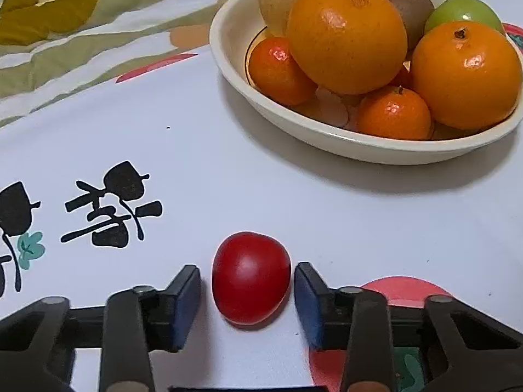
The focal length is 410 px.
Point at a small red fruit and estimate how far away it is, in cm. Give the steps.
Pixel: (250, 277)
Edge pixels: (248, 328), (254, 232)
Size in the image = sqrt((254 - 248)^2 + (328 - 232)^2) = 96 px
Real size ≈ 3.7 cm
Depth = focal length * real size / size in the image = 410 * 3.7 / 96 = 15.8 cm
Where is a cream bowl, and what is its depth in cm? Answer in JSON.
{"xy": [369, 146], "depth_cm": 16.9}
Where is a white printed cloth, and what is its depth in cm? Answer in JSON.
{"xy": [154, 157], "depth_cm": 21.4}
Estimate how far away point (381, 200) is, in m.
0.189
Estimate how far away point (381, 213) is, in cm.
18.5
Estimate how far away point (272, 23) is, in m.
0.235
